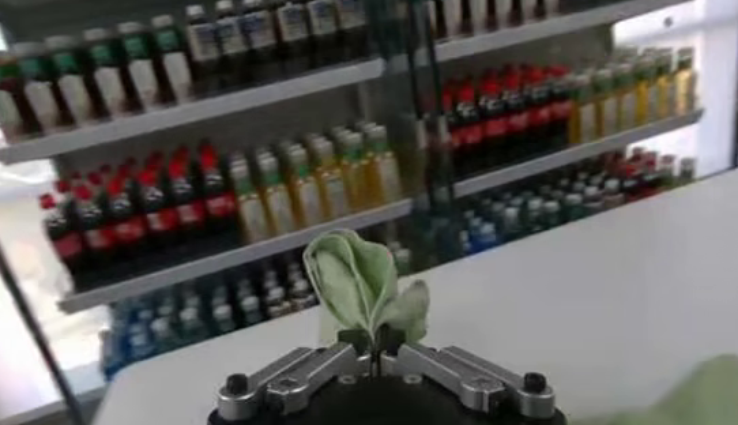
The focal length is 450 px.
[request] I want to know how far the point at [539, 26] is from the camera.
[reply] 48.0 in
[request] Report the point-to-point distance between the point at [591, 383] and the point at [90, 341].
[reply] 65.4 in
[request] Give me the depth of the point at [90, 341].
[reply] 60.1 in
